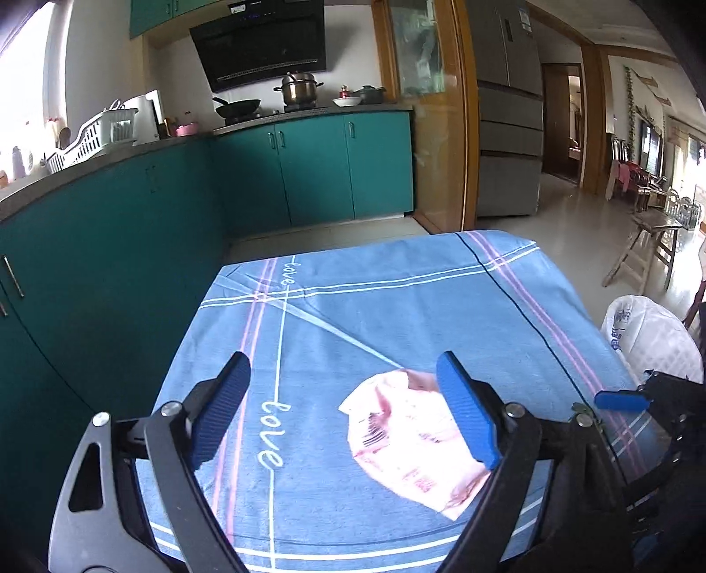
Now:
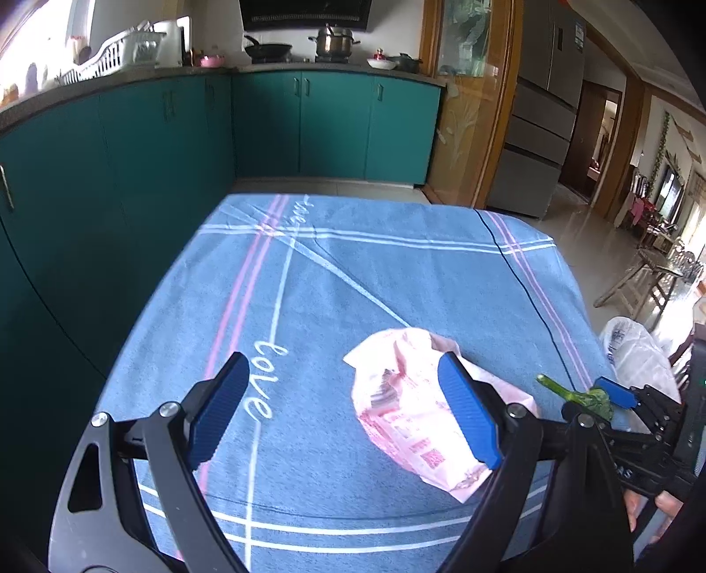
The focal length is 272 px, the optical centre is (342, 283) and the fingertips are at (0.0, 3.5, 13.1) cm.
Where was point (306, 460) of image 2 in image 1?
[315, 498]
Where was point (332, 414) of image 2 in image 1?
[334, 456]
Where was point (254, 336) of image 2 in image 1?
[260, 398]
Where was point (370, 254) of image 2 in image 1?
[356, 303]
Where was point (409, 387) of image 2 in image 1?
[393, 426]
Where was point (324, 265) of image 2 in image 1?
[314, 323]
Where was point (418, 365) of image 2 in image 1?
[400, 404]
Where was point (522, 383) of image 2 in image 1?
[517, 397]
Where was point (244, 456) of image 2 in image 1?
[263, 500]
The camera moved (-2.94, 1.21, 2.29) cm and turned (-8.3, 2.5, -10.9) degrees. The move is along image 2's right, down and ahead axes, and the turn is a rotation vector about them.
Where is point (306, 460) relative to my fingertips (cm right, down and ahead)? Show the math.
Same point in image 1: (315, 498)
Lens distortion: too large to triangulate
Depth ~ 14.3 cm
Right of the camera ~ -2.3 cm
Down from the camera ~ 11.1 cm
From the fingertips = (right, down, depth) - fingertips = (-2.3, 11.1, 14.3) - (0.0, 3.5, 13.1) = (-2.3, 7.6, 1.2) cm
Between the fingers? no
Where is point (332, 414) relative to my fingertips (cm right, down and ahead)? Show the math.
Same point in image 1: (334, 456)
Lens distortion: too large to triangulate
Depth ~ 17.0 cm
Right of the camera ~ -0.7 cm
Down from the camera ~ 9.0 cm
From the fingertips = (right, down, depth) - fingertips = (-0.7, 9.0, 17.0) - (0.0, 3.5, 13.1) = (-0.7, 5.5, 3.9) cm
Between the fingers? no
